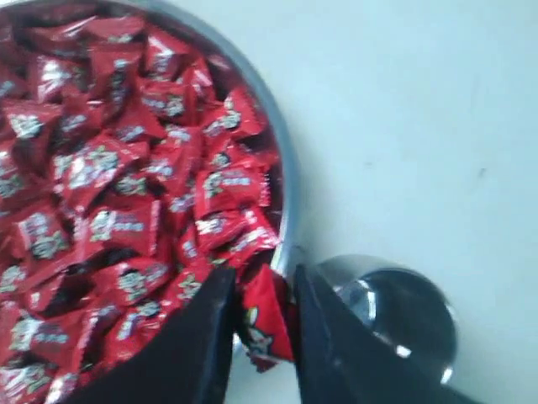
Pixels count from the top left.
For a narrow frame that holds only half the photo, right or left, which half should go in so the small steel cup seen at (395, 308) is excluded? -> Left
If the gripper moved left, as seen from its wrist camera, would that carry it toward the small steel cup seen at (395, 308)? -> No
